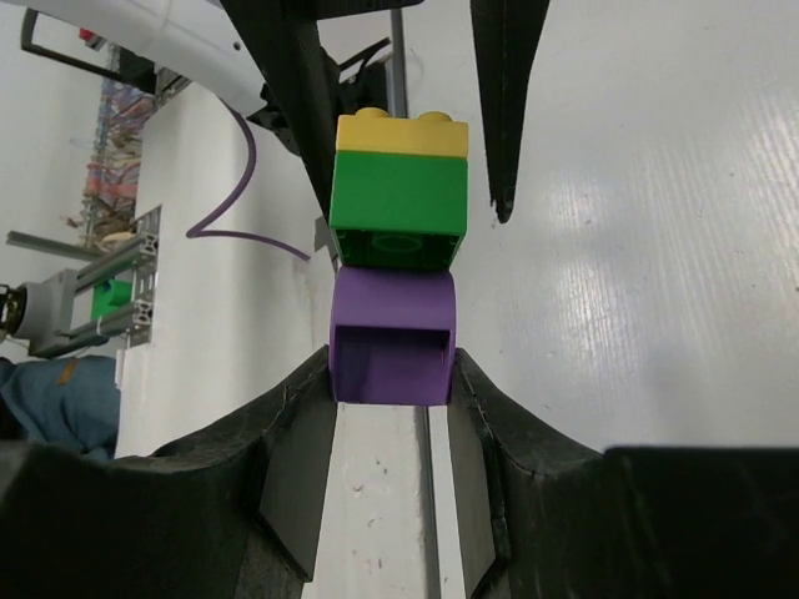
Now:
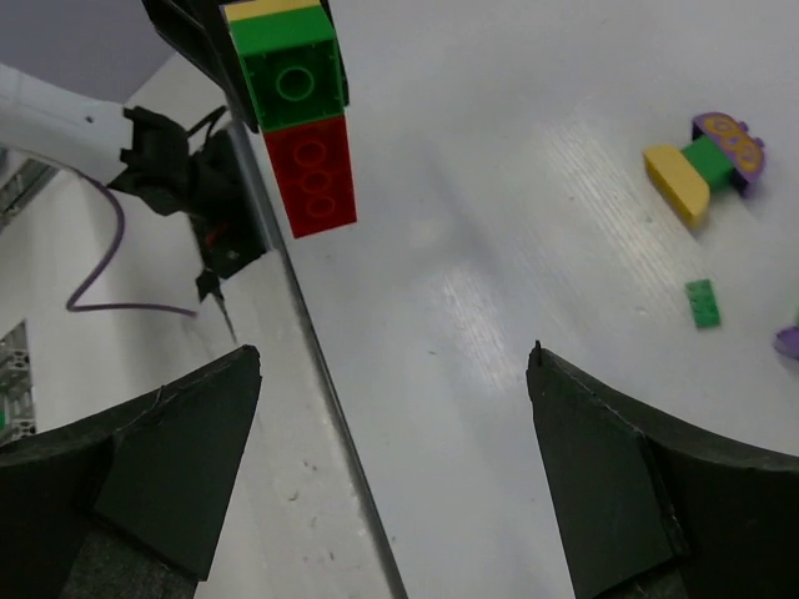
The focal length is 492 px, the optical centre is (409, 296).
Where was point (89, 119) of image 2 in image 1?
[236, 45]
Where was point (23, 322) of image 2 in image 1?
[159, 207]
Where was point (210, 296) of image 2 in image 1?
[325, 248]
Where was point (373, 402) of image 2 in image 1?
hidden
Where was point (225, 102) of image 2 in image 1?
[388, 35]
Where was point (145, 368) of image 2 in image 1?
[253, 294]
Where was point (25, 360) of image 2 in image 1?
[155, 245]
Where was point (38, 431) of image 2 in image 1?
[154, 320]
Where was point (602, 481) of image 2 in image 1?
on the gripper
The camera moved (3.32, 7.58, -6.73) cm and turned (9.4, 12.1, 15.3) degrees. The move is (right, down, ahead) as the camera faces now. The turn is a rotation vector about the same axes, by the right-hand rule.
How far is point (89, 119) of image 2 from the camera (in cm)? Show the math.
In image 1: (236, 45)
Lens distortion: small
Without the rotation = (236, 45) rotated by (-9.4, -12.1, -15.3) degrees = (69, 187)
Disparity in y = 187 - 119 = 68 px
Pixels from centre = 187 - 296 = -109 px
Depth = (focal length * move down - pixels from centre * move ahead) / disparity = (492 * 7.58 - (-109) * (-6.73)) / 68 = (3729.36 - 733.57) / 68 = 2995.79 / 68 = 44.1 cm
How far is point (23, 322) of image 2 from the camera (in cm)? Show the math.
In image 1: (159, 207)
Lens distortion: small
Without the rotation = (159, 207) rotated by (-9.4, -12.1, -15.3) degrees = (7, 375)
Disparity in y = 375 - 322 = 53 px
Pixels from centre = 375 - 296 = 79 px
Depth = (focal length * move down - pixels from centre * move ahead) / disparity = (492 * 7.58 - 79 * (-6.73)) / 53 = (3729.36 - (-531.67)) / 53 = 4261.03 / 53 = 80.4 cm
